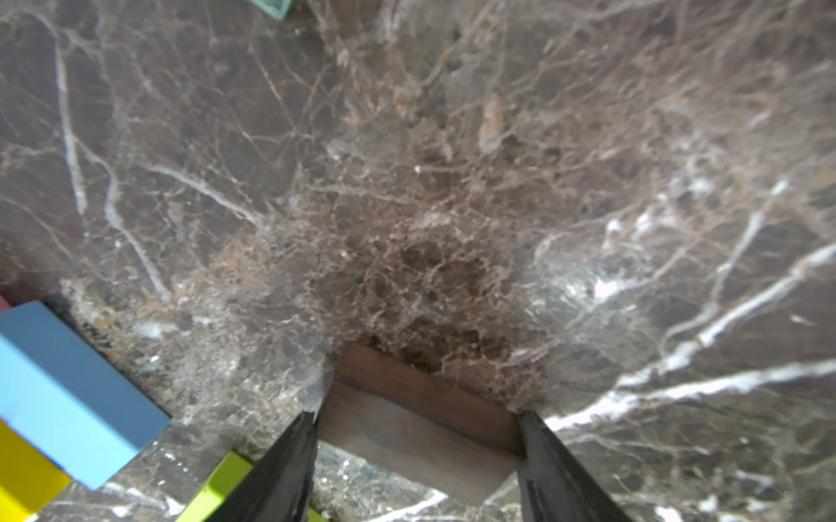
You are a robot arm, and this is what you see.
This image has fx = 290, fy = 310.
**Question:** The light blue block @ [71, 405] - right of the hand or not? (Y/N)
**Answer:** N.

